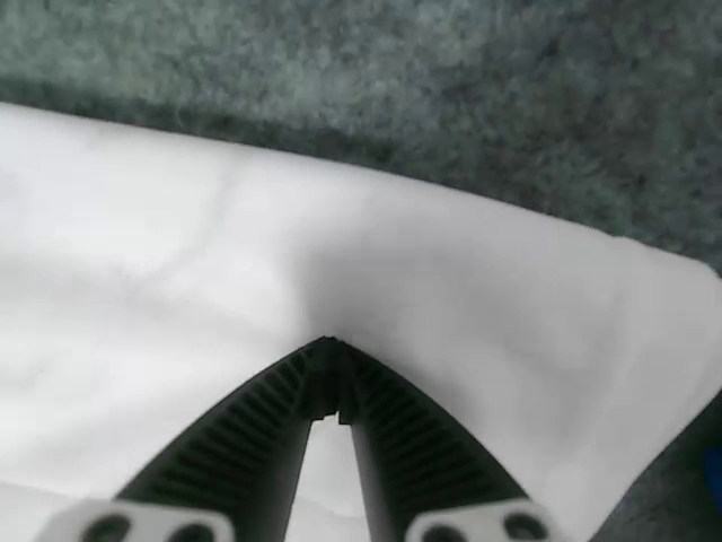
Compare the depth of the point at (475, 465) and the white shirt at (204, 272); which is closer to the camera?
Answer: point at (475, 465)
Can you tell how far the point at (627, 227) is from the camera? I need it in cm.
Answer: 11.4
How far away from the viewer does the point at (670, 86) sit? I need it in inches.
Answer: 4.1
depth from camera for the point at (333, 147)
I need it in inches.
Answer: 4.3
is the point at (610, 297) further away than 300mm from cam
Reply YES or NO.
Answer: NO
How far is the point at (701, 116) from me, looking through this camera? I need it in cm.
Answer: 10.6
